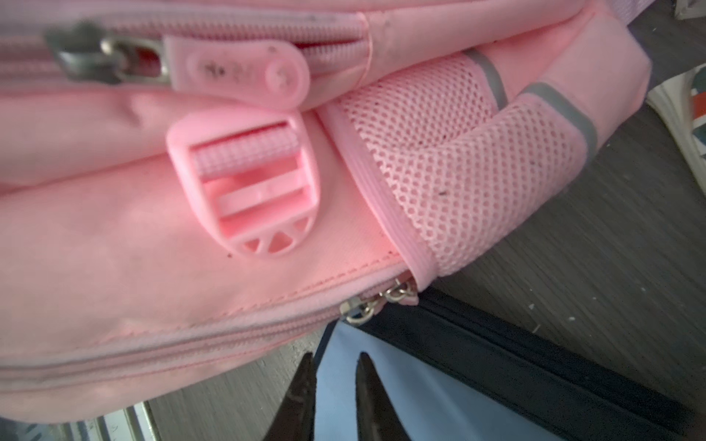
Relative to the pink plastic buckle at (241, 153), is steering to the left a move away from or toward it?
toward
Sliding the pink plastic buckle straight sideways out of the frame, which way is the shorter trip, left or right?
left
